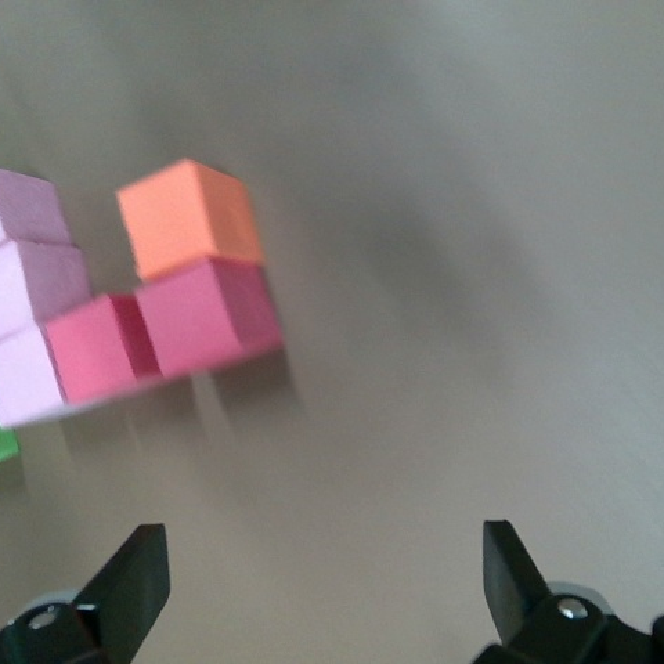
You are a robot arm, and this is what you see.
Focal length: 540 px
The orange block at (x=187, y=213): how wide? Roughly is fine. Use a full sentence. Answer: To fit around the orange block at (x=187, y=213), the fingers should spread 8 cm.
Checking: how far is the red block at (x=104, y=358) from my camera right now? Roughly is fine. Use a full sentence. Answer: The camera is separated from the red block at (x=104, y=358) by 35 cm.
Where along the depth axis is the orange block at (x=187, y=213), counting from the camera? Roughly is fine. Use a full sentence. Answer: The z-distance from the camera to the orange block at (x=187, y=213) is 32 cm.
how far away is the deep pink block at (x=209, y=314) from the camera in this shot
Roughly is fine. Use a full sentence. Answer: The camera sees the deep pink block at (x=209, y=314) at a depth of 32 cm.
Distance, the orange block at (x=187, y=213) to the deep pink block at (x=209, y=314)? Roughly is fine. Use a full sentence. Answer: The deep pink block at (x=209, y=314) lies at a distance from the orange block at (x=187, y=213) of about 6 cm.
